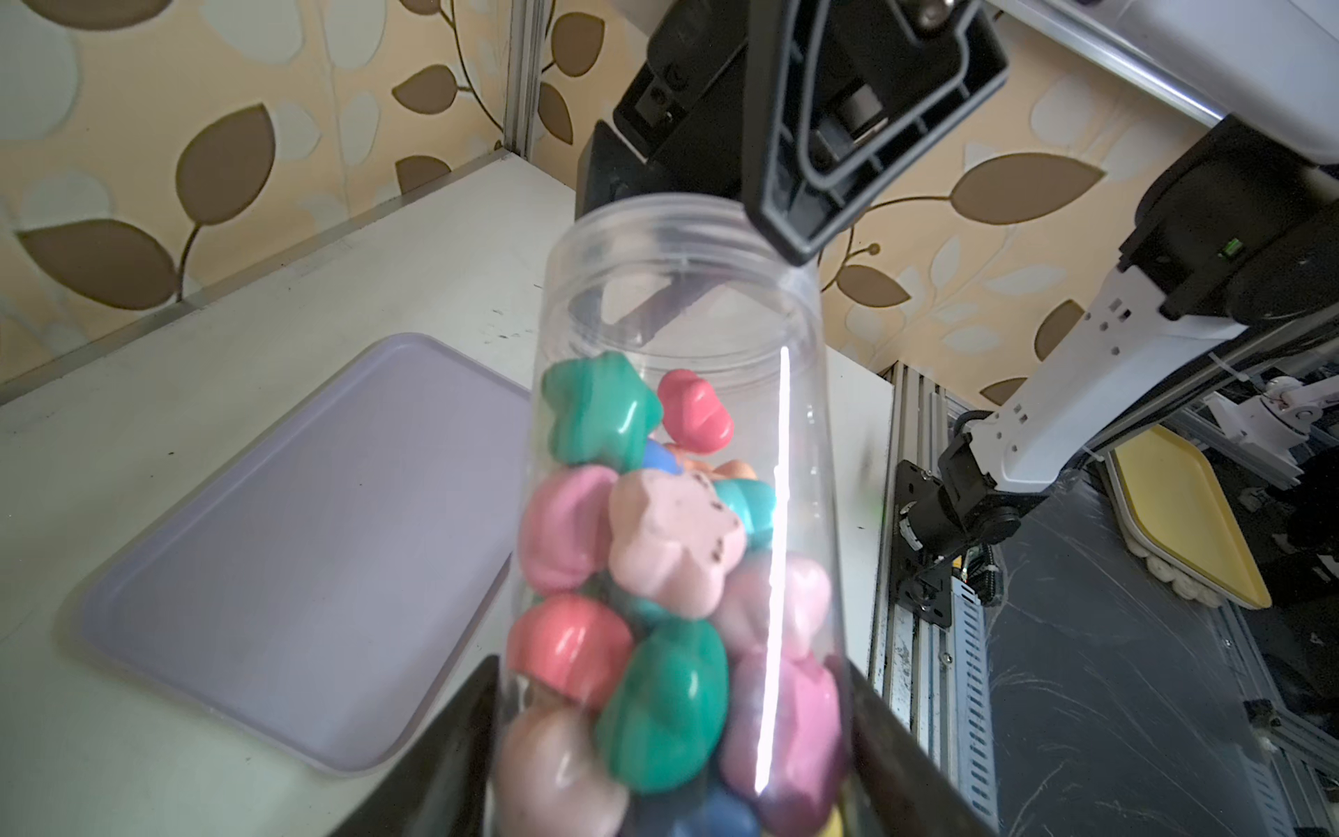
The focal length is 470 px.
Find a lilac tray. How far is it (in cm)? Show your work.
Position in the image: (295, 602)
Edge pixels: (221, 470), (478, 614)
Apparent span = √((478 - 221)² + (614 - 470)²) = 295 px
Actual span ≈ 21.8 cm
Distance from the camera = focal length · actual span / apparent span = 470 · 21.8 / 295 = 34.7 cm
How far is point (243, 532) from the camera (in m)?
0.339
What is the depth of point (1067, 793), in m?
0.435
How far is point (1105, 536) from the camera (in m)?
0.678
